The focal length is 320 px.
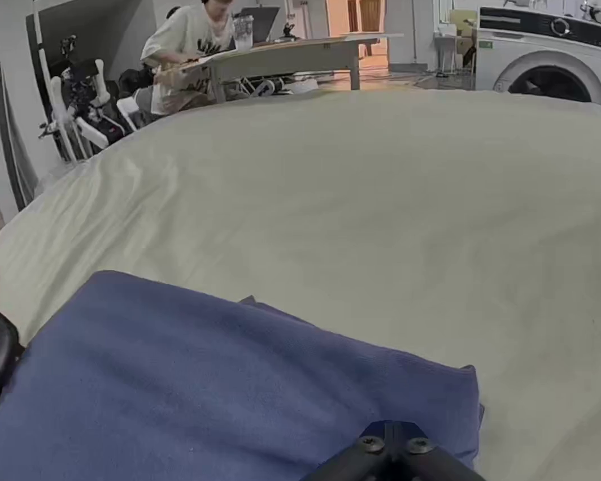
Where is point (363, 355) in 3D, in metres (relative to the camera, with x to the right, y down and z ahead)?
(0.026, 0.050, 0.132)

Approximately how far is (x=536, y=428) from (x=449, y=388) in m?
0.045

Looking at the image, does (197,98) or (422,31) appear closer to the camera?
(197,98)

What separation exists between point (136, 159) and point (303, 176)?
0.500 metres

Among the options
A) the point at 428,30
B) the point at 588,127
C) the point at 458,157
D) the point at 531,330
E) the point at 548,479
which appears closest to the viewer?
the point at 548,479

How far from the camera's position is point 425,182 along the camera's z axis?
11.15 inches

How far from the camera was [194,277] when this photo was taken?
0.239m

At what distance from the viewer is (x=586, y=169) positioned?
0.259 metres

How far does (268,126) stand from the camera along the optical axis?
0.597 m

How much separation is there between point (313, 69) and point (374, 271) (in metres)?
1.202

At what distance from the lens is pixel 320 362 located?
0.140 meters

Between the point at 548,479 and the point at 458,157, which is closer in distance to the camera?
the point at 548,479

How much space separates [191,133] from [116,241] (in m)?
0.469

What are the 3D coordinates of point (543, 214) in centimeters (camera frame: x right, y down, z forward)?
(19.2, -2.8, 20.7)

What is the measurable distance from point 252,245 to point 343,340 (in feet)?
0.435

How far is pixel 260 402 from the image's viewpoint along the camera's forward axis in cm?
14.1

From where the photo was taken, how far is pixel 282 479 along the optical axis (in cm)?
11.2

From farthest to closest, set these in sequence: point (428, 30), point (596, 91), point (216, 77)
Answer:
point (428, 30) > point (216, 77) > point (596, 91)

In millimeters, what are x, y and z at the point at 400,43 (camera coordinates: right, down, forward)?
(1534, -3639, 5009)

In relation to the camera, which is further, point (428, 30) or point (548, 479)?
point (428, 30)

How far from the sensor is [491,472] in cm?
8.6

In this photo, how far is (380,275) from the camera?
19.3cm

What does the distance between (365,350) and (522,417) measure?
0.077 metres
